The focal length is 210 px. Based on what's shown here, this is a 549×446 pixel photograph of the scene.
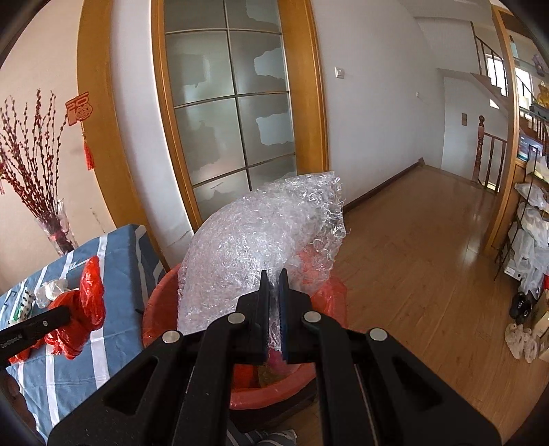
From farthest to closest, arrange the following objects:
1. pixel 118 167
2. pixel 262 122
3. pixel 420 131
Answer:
pixel 420 131 > pixel 262 122 > pixel 118 167

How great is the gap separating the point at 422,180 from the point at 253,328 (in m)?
3.15

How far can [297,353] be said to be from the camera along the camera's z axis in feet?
0.20

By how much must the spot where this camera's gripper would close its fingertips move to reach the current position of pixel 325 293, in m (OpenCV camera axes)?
(0.071, 0.062, 0.151)

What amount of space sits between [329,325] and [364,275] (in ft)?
4.20

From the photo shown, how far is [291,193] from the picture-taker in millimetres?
146

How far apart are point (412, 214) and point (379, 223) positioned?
1.432ft

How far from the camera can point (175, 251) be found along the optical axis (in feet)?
3.34

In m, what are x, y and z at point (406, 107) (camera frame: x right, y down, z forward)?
(1.673, -1.459, 1.997)

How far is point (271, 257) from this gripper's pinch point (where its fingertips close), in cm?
2.2

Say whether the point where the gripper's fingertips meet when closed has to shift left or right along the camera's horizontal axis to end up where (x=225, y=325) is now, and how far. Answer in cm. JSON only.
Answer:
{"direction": "left", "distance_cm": 1.9}

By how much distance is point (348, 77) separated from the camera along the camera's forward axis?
1.29 meters

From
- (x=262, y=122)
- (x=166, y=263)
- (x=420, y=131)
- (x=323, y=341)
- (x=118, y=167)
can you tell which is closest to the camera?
(x=323, y=341)

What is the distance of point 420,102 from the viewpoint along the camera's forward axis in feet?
7.34

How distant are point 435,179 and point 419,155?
1.800ft

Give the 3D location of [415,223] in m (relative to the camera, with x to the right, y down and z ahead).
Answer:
(1.246, 0.004, 1.566)

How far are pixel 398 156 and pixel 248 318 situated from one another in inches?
109.12

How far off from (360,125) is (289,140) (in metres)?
0.65

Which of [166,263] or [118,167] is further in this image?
[166,263]

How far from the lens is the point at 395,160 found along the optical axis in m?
2.18

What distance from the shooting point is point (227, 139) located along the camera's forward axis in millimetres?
1265

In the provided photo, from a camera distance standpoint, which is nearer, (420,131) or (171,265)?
(171,265)

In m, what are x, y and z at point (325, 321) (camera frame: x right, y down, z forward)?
(0.019, 0.037, 0.072)

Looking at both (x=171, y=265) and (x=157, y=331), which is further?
(x=171, y=265)

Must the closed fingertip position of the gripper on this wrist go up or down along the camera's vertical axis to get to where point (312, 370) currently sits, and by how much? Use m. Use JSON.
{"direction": "down", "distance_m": 0.112}

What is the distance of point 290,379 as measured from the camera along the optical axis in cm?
16.7

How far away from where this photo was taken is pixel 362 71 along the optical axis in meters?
1.35
